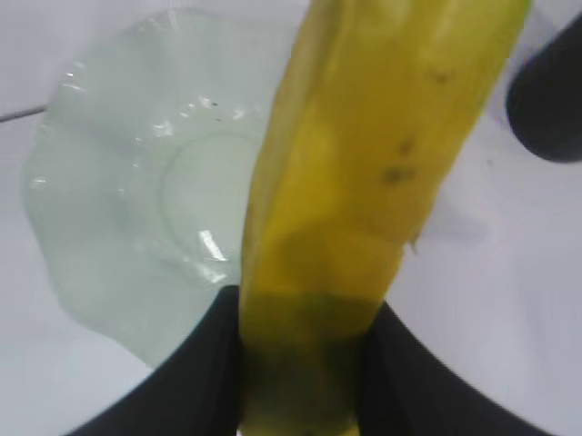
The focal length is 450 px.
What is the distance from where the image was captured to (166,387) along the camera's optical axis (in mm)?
74

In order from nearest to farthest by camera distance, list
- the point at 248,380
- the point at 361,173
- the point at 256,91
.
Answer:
the point at 361,173, the point at 248,380, the point at 256,91

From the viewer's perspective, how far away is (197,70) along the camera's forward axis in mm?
303

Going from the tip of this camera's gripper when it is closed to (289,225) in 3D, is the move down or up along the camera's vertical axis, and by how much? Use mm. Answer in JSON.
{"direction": "up", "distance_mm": 28}

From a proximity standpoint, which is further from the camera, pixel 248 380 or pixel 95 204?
pixel 95 204

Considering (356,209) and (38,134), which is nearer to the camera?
(356,209)

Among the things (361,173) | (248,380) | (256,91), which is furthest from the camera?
(256,91)

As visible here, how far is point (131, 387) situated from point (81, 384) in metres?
0.034

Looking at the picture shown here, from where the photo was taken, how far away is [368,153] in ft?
0.220

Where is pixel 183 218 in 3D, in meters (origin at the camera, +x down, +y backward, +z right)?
(0.010, -0.303, -0.073)

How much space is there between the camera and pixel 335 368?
0.094 metres

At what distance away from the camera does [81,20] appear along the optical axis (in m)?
0.313

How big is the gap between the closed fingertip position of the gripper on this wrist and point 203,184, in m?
0.204

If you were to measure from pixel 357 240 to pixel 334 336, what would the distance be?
0.080 feet

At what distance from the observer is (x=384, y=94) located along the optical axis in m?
0.062

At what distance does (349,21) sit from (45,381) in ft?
1.090

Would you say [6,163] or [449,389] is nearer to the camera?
[449,389]

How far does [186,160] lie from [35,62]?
121 millimetres

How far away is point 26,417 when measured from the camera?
300mm

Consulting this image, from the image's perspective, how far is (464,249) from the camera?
1.006 feet

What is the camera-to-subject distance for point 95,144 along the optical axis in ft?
1.000

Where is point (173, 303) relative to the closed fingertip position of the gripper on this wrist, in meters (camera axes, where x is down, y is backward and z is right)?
(0.037, -0.186, -0.083)

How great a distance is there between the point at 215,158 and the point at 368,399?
0.794 feet

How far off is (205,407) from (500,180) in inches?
11.54

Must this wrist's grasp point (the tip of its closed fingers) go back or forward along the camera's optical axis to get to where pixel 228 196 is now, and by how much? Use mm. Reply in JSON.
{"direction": "forward", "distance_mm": 188}

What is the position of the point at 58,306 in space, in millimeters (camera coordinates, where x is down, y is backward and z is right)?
(71, -308, -159)

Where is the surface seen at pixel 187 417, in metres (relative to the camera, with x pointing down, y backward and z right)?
(0.031, -0.065, -0.015)
